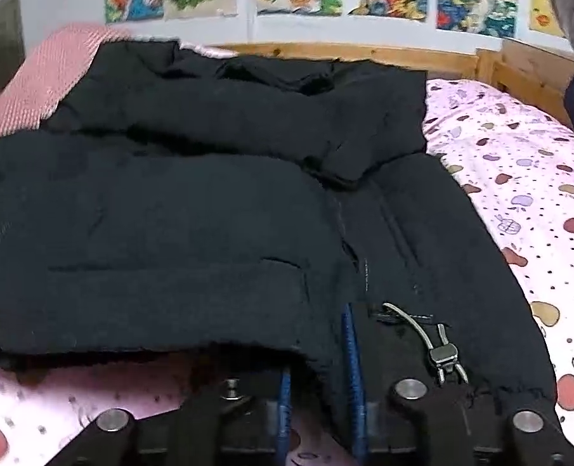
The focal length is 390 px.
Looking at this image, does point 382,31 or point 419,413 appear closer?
point 419,413

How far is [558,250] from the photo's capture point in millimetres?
207

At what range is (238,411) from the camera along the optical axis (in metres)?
0.075

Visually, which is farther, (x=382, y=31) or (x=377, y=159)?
(x=382, y=31)

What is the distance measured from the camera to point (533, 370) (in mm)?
129

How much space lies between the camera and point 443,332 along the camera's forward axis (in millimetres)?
151

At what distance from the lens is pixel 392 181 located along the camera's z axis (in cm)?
29.9

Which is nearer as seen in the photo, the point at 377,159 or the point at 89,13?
the point at 377,159

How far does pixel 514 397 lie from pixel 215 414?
0.376 feet

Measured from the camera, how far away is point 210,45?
1115mm

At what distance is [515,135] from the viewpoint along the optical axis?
1.319 ft

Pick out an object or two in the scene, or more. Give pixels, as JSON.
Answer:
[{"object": "toggle", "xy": [440, 347]}]

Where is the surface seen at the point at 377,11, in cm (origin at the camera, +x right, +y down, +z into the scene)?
(25.1, -63.0, 97.1)

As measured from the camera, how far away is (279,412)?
0.251ft

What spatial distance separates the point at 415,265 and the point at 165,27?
1.218 metres

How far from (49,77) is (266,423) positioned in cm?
66.6

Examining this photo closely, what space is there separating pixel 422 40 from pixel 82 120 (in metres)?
0.954

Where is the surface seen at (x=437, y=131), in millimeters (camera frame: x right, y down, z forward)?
(177, -120, 430)
